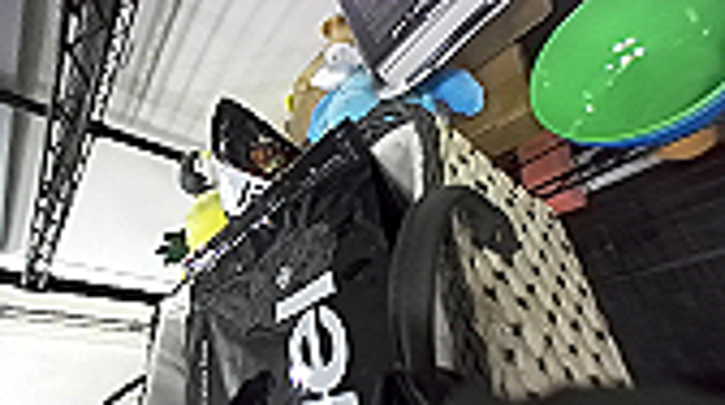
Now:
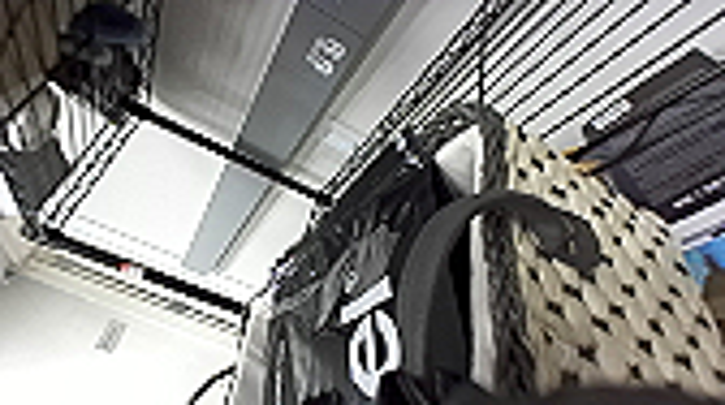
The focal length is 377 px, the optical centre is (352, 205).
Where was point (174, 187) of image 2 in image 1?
out of view
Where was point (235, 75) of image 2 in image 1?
out of view
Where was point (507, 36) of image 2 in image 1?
out of view
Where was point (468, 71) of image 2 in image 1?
out of view
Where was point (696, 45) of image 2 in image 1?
out of view
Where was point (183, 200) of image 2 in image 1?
out of view
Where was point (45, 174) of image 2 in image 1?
out of view
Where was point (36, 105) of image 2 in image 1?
out of view
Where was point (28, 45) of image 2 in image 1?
out of view
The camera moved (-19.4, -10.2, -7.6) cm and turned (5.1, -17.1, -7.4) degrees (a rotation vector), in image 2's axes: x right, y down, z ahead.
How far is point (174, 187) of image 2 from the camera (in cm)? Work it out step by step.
Same point in image 1: out of view, so can't triangulate
Depth ≈ 112.5 cm
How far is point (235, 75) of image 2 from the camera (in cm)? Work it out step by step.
Same point in image 1: out of view, so can't triangulate
Depth ≈ 75.9 cm
